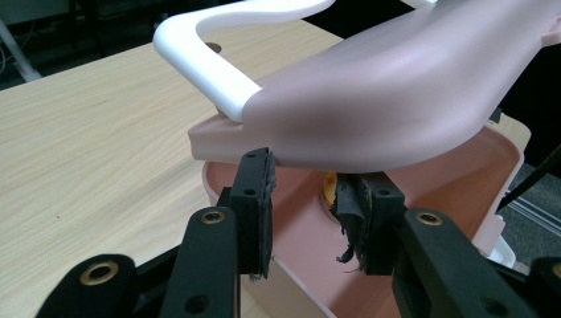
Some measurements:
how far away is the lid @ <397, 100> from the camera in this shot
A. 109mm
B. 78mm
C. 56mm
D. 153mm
B
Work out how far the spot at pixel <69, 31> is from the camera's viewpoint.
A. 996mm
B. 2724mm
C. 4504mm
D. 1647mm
D
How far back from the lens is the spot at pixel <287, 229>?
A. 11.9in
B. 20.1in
A
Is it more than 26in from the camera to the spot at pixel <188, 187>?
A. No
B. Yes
A
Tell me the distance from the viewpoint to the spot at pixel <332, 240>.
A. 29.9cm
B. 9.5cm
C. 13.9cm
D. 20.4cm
A
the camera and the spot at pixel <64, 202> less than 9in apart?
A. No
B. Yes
A
